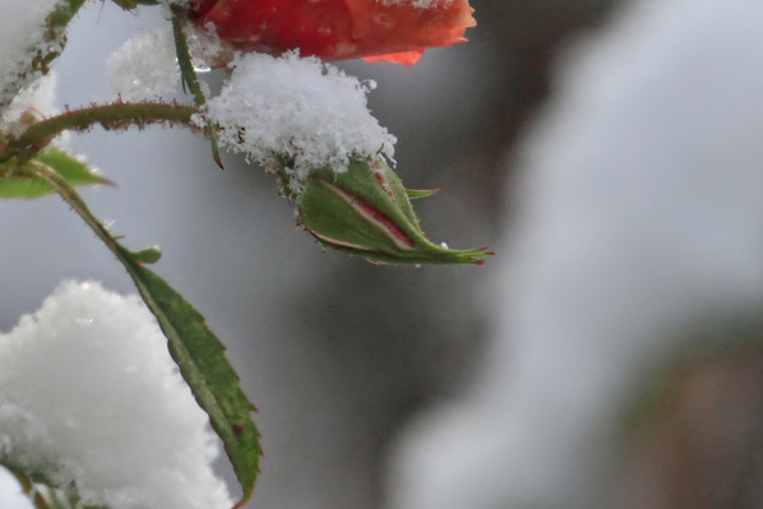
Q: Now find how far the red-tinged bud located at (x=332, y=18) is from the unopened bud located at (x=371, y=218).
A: 2.5 cm.
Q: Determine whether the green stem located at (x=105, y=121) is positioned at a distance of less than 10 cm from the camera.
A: No.
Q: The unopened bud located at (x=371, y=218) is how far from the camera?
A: 24.5 cm.
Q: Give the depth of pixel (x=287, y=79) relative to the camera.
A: 24.8 cm.
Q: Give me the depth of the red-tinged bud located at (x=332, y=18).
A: 25.7 cm.
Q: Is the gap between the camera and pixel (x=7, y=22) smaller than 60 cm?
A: Yes.
